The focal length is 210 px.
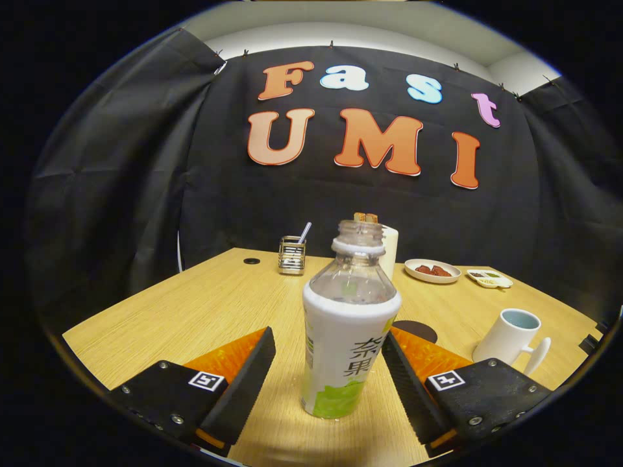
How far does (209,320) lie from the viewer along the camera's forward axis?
30.0 centimetres

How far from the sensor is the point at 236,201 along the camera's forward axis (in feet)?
2.82

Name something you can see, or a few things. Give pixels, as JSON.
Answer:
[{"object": "bottle", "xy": [350, 337]}, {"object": "small wire holder", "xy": [292, 255]}, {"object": "dark round coaster", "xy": [419, 329]}, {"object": "white cylinder", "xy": [390, 250]}, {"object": "white cup", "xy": [510, 337]}]

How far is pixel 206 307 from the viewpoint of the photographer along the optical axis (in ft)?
1.12

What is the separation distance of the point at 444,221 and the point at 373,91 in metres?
0.73

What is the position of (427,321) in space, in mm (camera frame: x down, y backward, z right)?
(194, -332, 220)

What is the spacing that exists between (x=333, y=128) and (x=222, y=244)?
28.66 inches

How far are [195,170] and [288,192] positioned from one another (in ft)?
1.52

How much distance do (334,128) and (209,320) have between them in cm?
82.5

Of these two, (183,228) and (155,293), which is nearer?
(155,293)

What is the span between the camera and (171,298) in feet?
1.15

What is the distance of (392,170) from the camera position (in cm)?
74.0

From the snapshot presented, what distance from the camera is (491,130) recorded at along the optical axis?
2.148 ft

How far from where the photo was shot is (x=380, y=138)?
72.5 cm

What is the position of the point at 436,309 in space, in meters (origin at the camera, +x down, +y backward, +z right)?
(0.188, -0.377, 0.268)

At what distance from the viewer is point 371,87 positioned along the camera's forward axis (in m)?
0.71

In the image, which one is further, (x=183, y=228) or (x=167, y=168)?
(x=183, y=228)

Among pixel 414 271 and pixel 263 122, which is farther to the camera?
pixel 263 122
